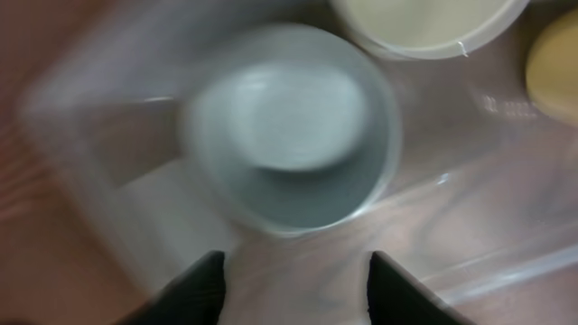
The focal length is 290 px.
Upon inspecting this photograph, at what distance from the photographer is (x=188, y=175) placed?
25.6cm

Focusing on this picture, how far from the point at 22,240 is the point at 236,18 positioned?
1.061 feet

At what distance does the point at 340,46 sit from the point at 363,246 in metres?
0.161

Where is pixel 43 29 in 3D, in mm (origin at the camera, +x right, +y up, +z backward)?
(-205, 111, -241)

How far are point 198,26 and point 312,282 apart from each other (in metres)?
0.233

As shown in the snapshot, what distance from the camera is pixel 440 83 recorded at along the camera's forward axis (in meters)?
0.204

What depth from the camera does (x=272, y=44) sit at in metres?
0.215

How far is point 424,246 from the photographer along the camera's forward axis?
238 mm

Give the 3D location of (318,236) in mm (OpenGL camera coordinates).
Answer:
(24, -62, -251)

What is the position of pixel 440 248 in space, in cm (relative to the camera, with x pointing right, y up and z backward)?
(12.1, -7.0, -23.7)

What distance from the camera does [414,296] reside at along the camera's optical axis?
2.52 inches

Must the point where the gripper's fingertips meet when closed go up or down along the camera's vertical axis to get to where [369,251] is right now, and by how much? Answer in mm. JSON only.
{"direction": "down", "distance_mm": 41}

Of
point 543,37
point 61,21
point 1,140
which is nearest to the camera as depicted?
point 543,37

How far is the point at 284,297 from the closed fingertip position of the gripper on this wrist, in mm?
201

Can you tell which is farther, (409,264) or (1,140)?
(1,140)

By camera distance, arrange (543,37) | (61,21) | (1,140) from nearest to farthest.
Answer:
1. (543,37)
2. (61,21)
3. (1,140)

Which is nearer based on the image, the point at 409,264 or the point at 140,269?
the point at 409,264

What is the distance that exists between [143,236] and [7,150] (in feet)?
0.509

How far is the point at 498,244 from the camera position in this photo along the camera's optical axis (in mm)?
228

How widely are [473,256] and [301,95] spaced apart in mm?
189

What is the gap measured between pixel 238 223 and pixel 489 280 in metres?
0.214

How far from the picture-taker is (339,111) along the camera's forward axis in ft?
0.722

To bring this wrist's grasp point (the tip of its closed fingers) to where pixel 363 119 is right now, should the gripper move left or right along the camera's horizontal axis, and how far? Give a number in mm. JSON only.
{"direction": "right", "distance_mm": 55}

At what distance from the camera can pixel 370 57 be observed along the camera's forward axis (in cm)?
20.7

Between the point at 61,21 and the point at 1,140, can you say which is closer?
the point at 61,21

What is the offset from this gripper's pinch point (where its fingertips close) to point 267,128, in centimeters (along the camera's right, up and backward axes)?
(-1.7, 6.1, -13.8)

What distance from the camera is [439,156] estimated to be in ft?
0.713
